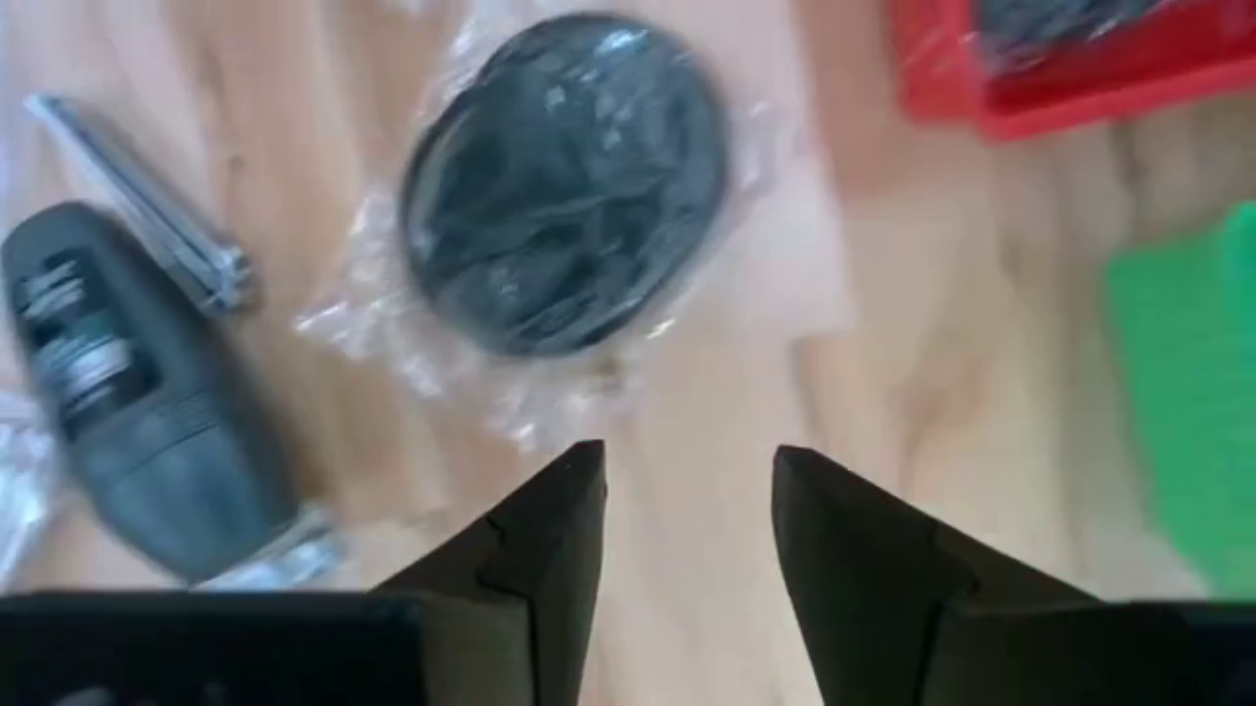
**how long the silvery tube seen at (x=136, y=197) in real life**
3.3 in

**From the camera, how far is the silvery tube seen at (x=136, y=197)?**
7.2 in

